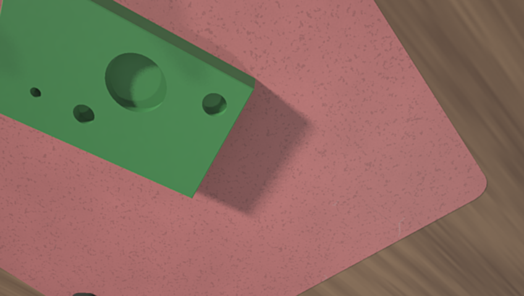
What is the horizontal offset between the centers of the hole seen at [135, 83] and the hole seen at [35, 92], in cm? 4.3 centimeters.
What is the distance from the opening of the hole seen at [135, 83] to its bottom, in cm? 0.5 centimeters.
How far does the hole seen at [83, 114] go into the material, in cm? 0.5 centimeters.
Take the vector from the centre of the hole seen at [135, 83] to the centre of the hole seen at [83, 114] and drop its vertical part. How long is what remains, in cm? 2.9 centimeters.
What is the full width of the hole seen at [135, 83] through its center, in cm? 2.5 centimeters.
